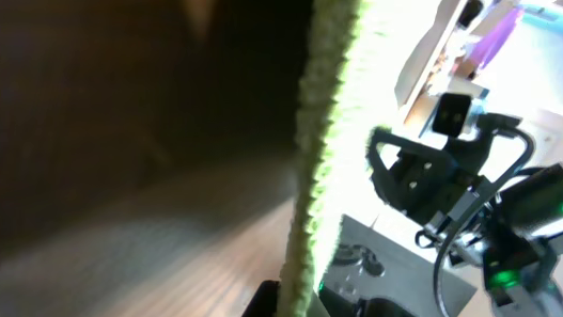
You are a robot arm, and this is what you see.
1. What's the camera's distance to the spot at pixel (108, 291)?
That's 6.7 cm.
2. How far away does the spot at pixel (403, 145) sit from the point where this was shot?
Roughly 30.2 cm from the viewpoint.
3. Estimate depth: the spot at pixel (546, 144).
It's 279.8 cm away.
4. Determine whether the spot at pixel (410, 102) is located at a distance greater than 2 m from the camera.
No.
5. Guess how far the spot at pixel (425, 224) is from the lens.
About 29.0 cm from the camera.
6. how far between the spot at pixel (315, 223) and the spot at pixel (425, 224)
It comes to 24.6 cm.
